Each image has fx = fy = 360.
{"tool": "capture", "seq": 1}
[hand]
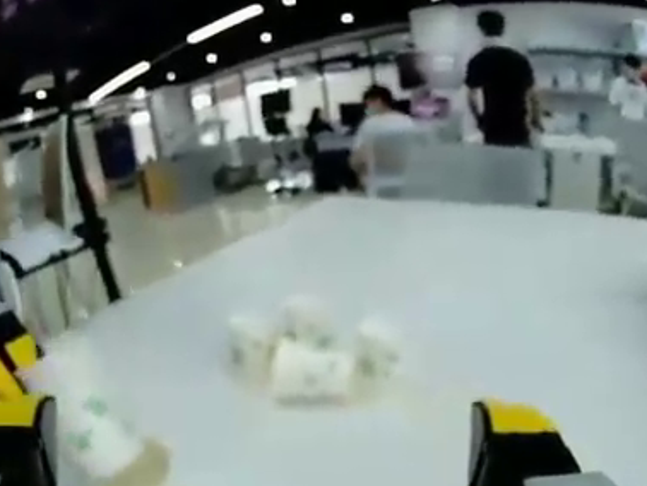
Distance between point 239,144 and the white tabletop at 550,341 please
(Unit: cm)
553.2 cm
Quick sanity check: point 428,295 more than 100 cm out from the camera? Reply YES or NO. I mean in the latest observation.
NO
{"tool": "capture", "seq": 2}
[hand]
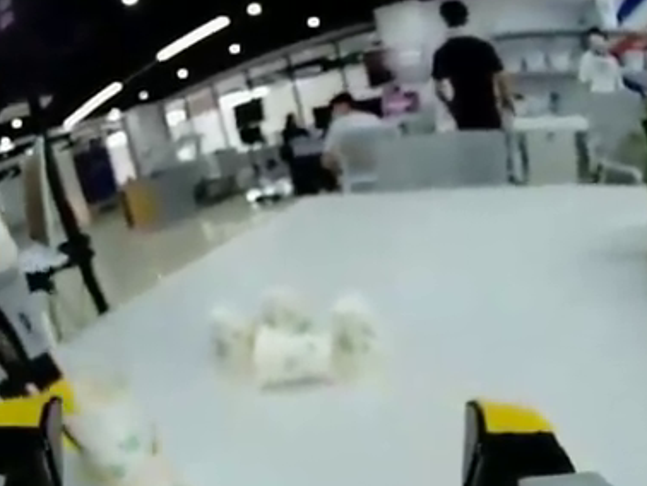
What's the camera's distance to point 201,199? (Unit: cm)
532.6 cm
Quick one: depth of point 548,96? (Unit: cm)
380.0 cm
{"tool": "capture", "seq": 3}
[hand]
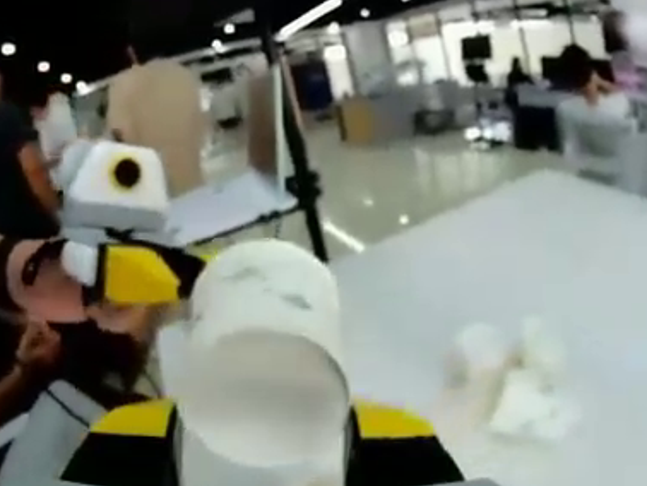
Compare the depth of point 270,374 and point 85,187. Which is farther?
point 85,187
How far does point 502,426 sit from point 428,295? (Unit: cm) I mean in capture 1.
51.0 cm
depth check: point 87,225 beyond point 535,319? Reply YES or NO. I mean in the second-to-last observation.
YES
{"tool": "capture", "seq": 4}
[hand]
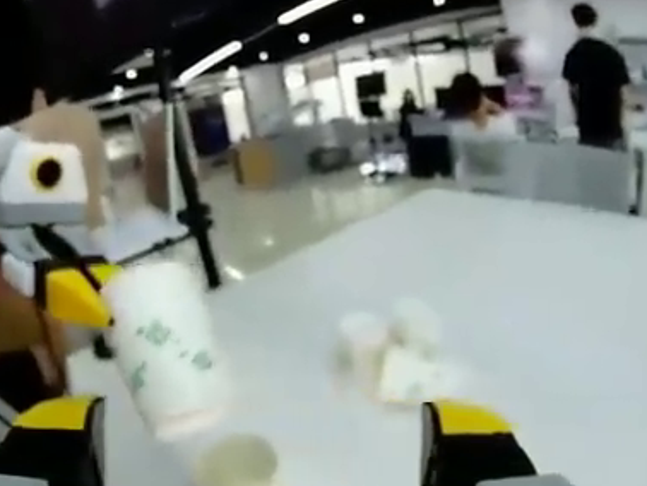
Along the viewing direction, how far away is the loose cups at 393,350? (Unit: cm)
38.5 cm
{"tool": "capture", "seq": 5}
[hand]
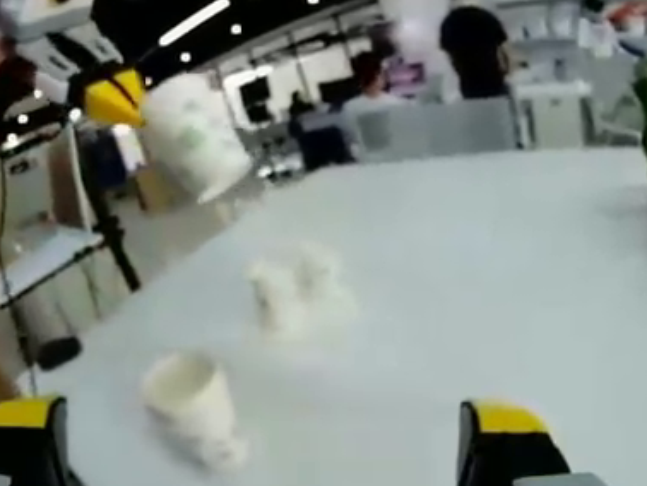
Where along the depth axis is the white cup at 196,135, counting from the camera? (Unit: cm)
23.6 cm
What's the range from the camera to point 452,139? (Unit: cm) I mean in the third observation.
512.7 cm
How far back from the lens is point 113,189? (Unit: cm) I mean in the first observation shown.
509.8 cm
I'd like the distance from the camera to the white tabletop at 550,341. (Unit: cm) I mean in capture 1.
40.9 cm
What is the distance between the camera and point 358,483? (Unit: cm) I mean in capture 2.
25.4 cm
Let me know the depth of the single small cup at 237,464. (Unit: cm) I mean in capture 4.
23.9 cm
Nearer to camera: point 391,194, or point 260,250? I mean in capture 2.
point 260,250
